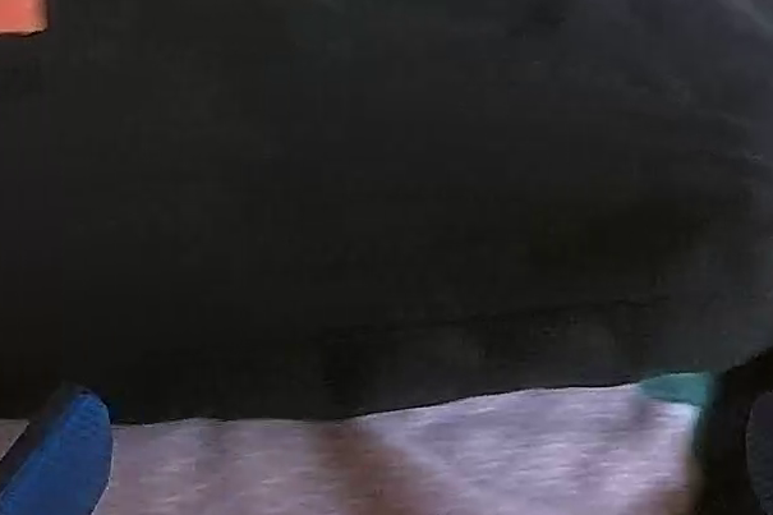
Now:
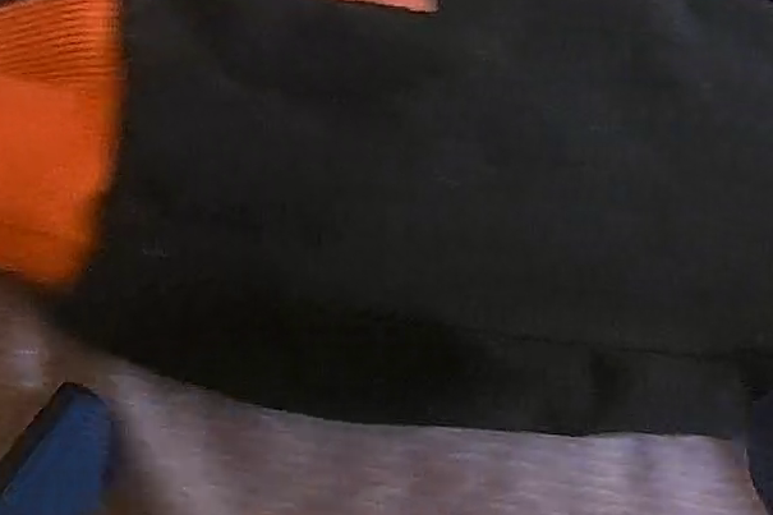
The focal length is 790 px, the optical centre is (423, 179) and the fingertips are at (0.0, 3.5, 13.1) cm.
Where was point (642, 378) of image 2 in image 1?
[229, 363]
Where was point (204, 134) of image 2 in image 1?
out of view
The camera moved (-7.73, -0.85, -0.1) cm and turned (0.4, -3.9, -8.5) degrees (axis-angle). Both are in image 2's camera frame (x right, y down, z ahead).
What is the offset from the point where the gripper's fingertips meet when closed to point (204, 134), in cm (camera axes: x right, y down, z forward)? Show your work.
Match in image 1: out of view, so can't triangulate
Depth by eye ≈ 14.0 cm
Right of the camera = (x - centre x) * depth / focal length = (204 - 423) * 14.0 / 790 = -3.9 cm
Down from the camera = (y - centre y) * depth / focal length = (134 - 179) * 14.0 / 790 = -0.8 cm
From the fingertips = (right, down, depth) - fingertips = (-3.9, -0.8, 14.0) - (0.0, 3.5, 13.1) = (-3.9, -4.3, 0.9) cm
If I closed now, would that point be between the fingertips? no
